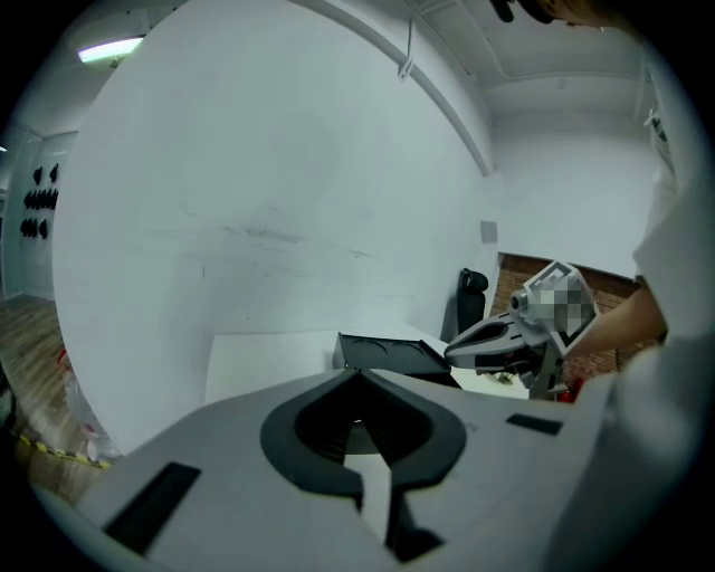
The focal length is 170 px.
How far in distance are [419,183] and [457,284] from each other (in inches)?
32.01

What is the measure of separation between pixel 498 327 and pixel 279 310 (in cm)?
51.4

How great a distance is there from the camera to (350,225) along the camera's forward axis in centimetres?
55.3

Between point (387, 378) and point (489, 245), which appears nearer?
point (387, 378)

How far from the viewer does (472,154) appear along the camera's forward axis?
103.8 centimetres

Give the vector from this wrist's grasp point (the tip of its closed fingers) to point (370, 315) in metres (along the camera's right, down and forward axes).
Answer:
(0.043, 0.071, 0.587)

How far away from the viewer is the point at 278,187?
1.306 feet

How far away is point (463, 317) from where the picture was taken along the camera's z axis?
109.1 cm

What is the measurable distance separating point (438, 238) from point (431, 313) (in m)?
0.464

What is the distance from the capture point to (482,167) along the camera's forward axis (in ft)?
3.744

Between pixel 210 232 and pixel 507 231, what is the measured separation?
2032mm

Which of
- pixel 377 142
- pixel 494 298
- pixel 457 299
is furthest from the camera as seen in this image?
pixel 494 298

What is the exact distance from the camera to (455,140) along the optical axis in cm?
85.5

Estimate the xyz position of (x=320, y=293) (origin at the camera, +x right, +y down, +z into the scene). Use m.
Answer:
(-0.124, 0.024, 0.542)

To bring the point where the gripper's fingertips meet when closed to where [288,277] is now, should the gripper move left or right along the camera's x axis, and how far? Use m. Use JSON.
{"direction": "left", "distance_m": 0.210}

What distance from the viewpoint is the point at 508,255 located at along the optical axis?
1.339 meters

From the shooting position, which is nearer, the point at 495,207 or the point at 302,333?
the point at 302,333

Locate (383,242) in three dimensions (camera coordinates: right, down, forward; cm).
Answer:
(10.2, -17.1, 65.6)

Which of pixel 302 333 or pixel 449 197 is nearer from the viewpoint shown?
pixel 302 333

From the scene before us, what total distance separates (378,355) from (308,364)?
16.9 cm

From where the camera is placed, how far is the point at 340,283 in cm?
57.9

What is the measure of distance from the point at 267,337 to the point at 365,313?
37.9 centimetres

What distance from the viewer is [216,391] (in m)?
0.216

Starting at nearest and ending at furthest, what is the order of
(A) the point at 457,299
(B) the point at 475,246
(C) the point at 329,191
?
(C) the point at 329,191
(A) the point at 457,299
(B) the point at 475,246

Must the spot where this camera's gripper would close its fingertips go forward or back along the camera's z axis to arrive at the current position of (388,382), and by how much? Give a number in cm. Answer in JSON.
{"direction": "back", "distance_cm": 2.3}

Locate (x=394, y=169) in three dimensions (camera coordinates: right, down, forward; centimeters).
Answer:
(15.3, -48.4, 61.0)

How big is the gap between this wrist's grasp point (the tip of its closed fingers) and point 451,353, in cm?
15.3
